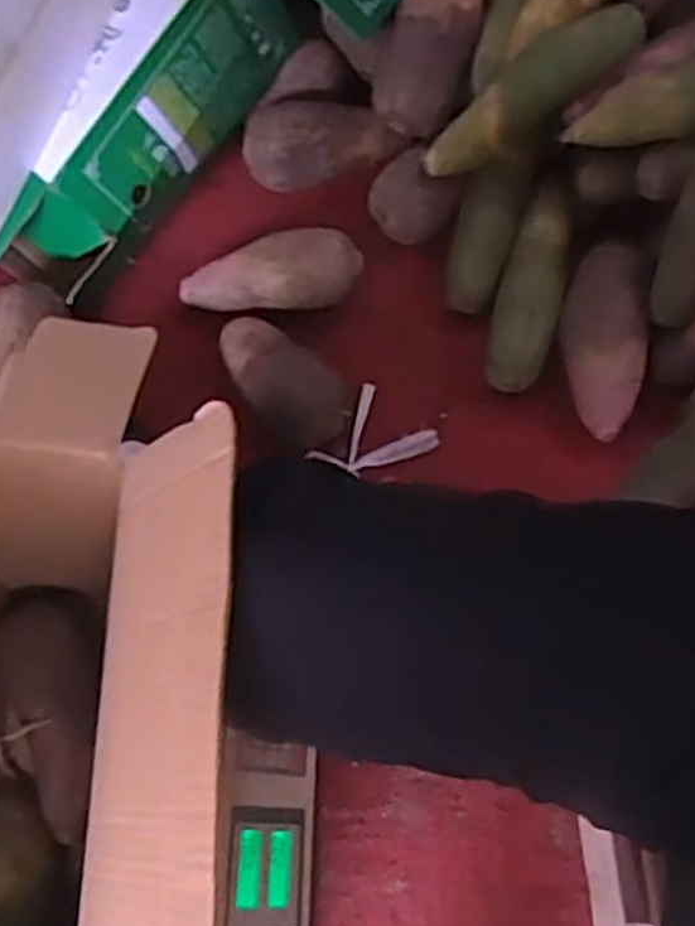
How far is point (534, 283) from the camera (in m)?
0.760
